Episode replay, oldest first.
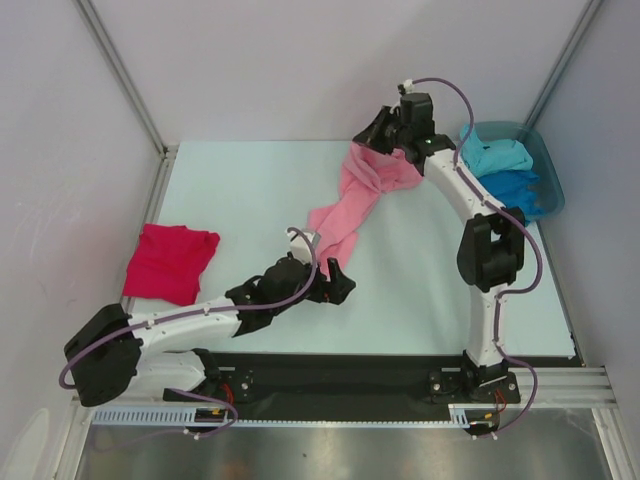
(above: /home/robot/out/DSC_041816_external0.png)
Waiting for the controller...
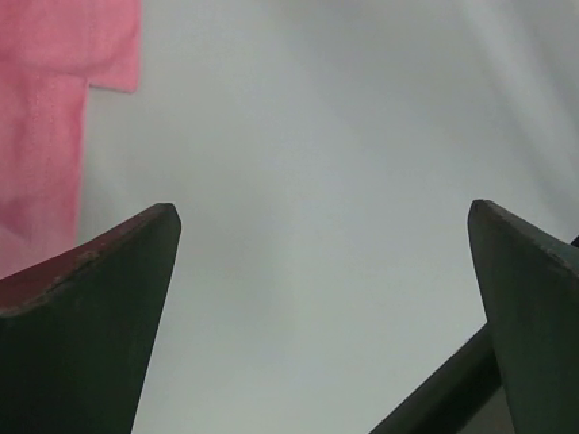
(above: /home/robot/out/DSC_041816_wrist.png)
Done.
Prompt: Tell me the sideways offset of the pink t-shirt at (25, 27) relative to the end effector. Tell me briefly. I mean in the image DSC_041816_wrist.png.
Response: 12.5 cm left, approximately.

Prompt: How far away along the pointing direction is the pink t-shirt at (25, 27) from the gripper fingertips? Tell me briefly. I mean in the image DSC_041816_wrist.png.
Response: About 9.7 cm, forward only.

